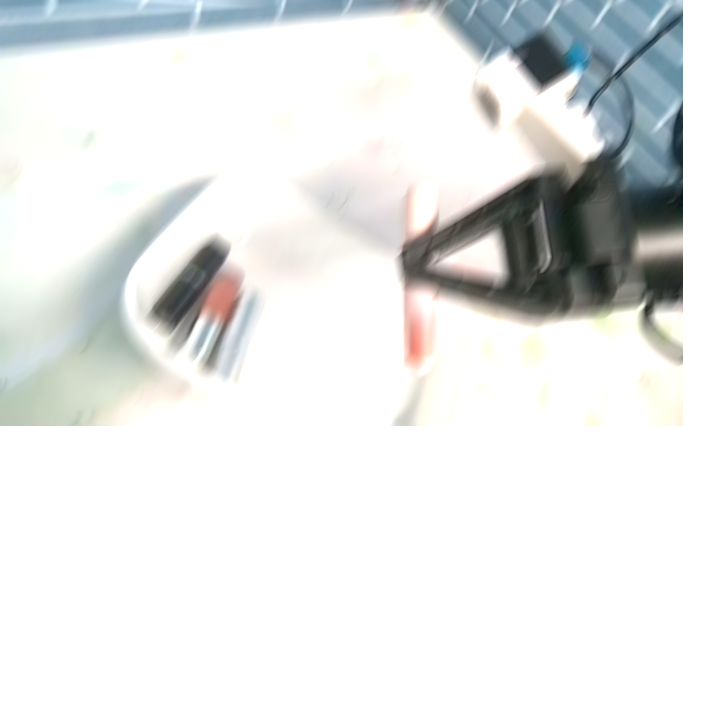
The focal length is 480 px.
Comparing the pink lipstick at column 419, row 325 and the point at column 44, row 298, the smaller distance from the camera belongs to the pink lipstick at column 419, row 325.
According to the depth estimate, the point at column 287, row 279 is 43.2 cm from the camera.
